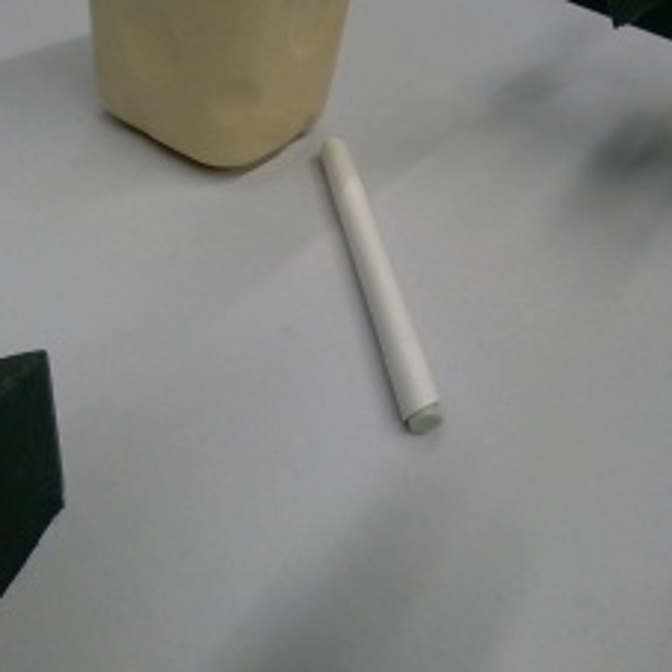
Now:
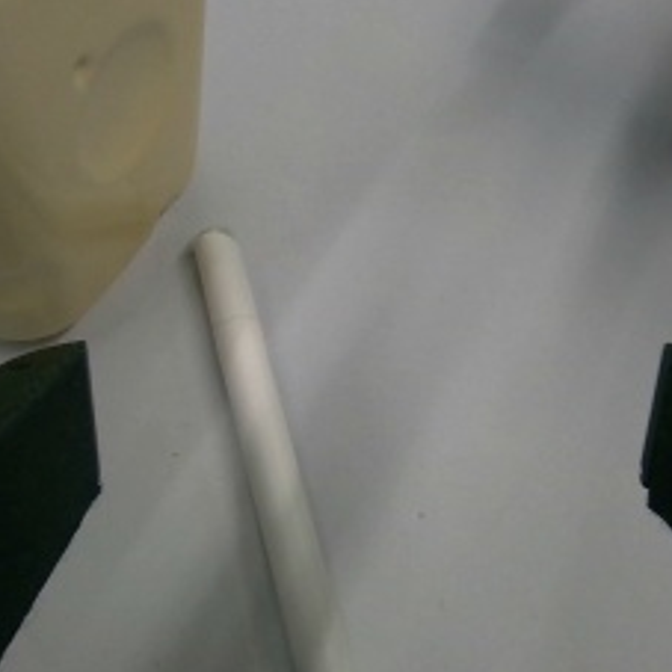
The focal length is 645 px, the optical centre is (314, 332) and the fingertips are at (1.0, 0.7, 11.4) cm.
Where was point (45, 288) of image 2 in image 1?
[247, 113]
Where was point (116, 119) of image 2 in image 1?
[309, 14]
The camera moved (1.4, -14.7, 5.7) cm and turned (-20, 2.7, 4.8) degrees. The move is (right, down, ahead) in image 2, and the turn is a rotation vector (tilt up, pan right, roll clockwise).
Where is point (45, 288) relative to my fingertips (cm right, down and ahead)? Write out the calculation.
In image 1: (247, 113)
Lens distortion: small
Corrected for the turn = (247, 113) rotated by (20, -2.7, -4.8) degrees = (165, -179)
Disparity in y = -179 - 288 = -467 px
Pixels from centre = -179 - 332 = -511 px
Depth = (focal length × move down - pixels from centre × move ahead) / disparity = (645 × (-14.7) - (-511) × 5.7) / (-467) = (-9481.5 - (-2912.7)) / (-467) = -6568.8 / (-467) = 14.1 cm
Right of the camera = (x - centre x) × depth / focal length = (45 - 314) × 14.1 / 645 = -5.9 cm
Down from the camera = (y - centre y) × depth / focal length = (288 - 332) × 14.1 / 645 = -1.0 cm
Offset = (right, down, depth) - fingertips = (-5.9, -1.0, 14.1) - (1.0, 0.7, 11.4) = (-6.9, -1.7, 2.7) cm
Would the fingertips close on that exact spot? no
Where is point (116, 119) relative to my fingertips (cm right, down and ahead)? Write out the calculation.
In image 1: (309, 14)
Lens distortion: small
Corrected for the turn = (309, 14) rotated by (20, -2.7, -4.8) degrees = (226, -339)
Disparity in y = -339 - 119 = -458 px
Pixels from centre = -339 - 332 = -671 px
Depth = (focal length × move down - pixels from centre × move ahead) / disparity = (645 × (-14.7) - (-671) × 5.7) / (-458) = (-9481.5 - (-3824.7)) / (-458) = -5656.8 / (-458) = 12.4 cm
Right of the camera = (x - centre x) × depth / focal length = (116 - 314) × 12.4 / 645 = -3.8 cm
Down from the camera = (y - centre y) × depth / focal length = (119 - 332) × 12.4 / 645 = -4.1 cm
Offset = (right, down, depth) - fingertips = (-3.8, -4.1, 12.4) - (1.0, 0.7, 11.4) = (-4.8, -4.8, 1.0) cm
Would the fingertips close on that exact spot? no
